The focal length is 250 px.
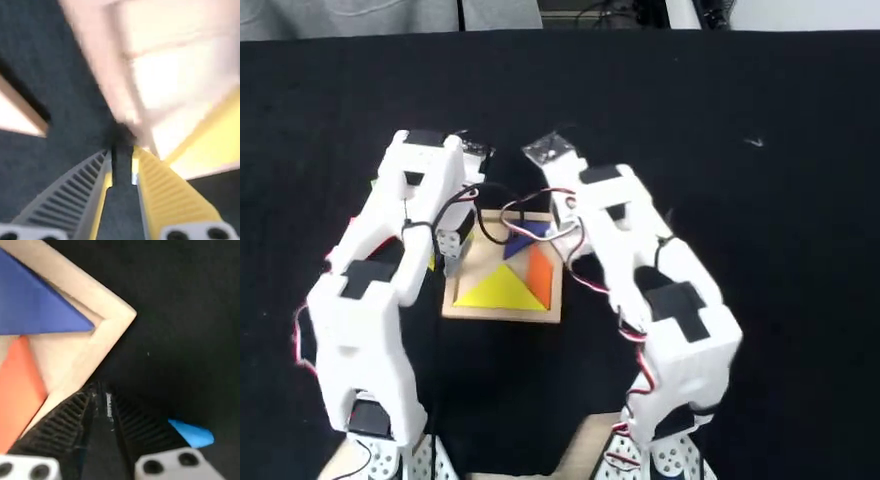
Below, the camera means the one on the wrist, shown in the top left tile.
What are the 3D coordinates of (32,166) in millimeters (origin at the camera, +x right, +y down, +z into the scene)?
(-49, 26, 141)

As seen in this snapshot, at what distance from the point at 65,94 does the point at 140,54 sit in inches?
1.39

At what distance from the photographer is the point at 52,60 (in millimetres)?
93

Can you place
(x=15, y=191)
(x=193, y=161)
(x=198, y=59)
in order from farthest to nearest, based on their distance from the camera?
1. (x=15, y=191)
2. (x=193, y=161)
3. (x=198, y=59)

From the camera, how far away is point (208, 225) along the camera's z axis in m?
0.07

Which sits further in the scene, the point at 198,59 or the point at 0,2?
the point at 198,59

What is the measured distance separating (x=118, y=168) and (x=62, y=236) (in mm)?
79

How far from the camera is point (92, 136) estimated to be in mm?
126

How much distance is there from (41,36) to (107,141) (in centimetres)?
6.2

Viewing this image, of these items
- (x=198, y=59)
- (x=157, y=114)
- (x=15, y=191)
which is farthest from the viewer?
(x=15, y=191)

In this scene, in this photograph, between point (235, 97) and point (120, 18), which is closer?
point (120, 18)

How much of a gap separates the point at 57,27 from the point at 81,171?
5.9 cm

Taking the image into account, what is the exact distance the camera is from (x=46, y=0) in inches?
3.03

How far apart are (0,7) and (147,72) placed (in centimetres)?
5.6

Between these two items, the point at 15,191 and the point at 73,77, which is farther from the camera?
the point at 15,191

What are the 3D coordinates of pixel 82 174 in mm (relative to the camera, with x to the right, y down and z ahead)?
(-16, 23, 106)

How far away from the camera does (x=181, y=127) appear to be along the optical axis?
4.92 inches

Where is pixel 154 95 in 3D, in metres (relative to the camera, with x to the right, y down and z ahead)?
(0.015, -0.011, 0.110)

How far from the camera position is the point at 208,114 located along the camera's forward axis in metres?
0.12

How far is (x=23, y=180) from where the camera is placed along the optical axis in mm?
150

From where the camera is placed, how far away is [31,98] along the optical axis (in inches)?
4.17

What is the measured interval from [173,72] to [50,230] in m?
0.07

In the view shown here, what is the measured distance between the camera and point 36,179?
150 millimetres
